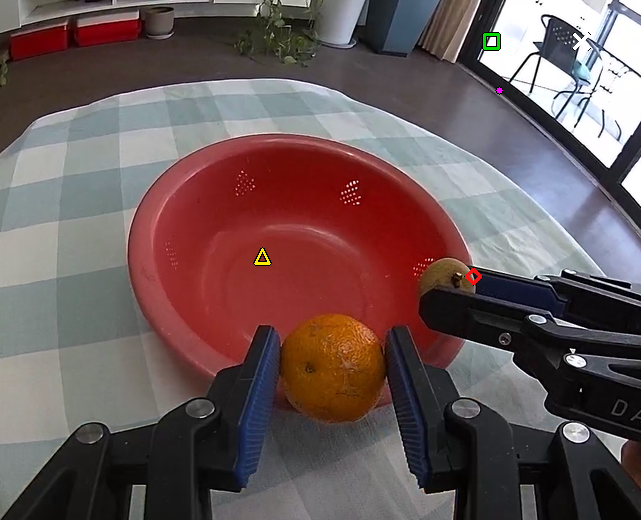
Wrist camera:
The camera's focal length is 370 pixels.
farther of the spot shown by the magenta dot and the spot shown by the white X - The spot shown by the magenta dot
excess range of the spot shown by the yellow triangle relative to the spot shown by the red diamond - 9.0 cm
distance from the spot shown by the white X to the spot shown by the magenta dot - 70.9 cm
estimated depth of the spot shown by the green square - 215.0 cm
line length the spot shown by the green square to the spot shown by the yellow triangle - 275.3 cm
